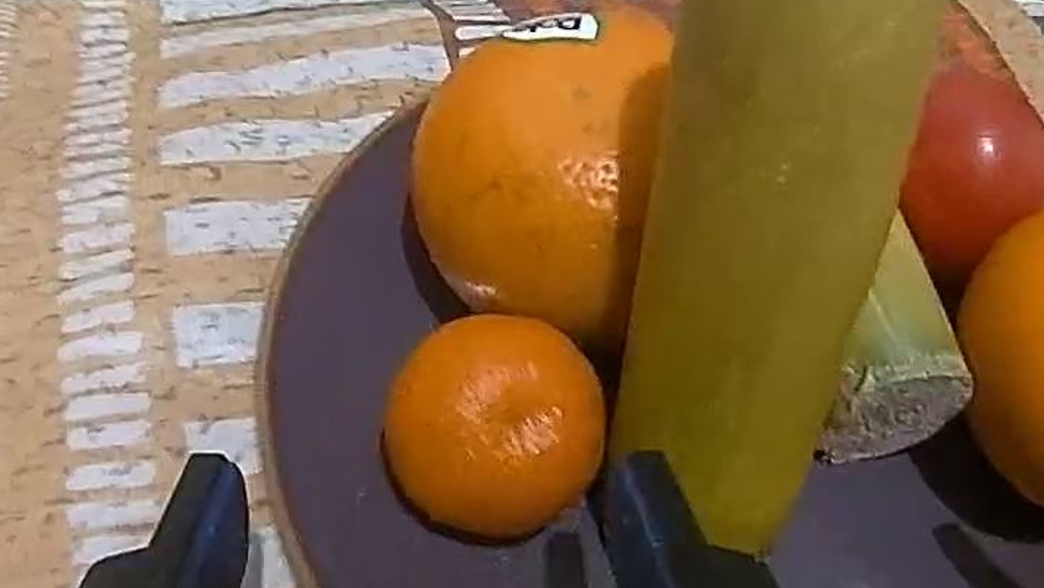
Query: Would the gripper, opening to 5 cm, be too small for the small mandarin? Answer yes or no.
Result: No
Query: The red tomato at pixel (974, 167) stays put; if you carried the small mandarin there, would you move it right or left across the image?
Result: Right
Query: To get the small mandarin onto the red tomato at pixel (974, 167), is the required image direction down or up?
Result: Up
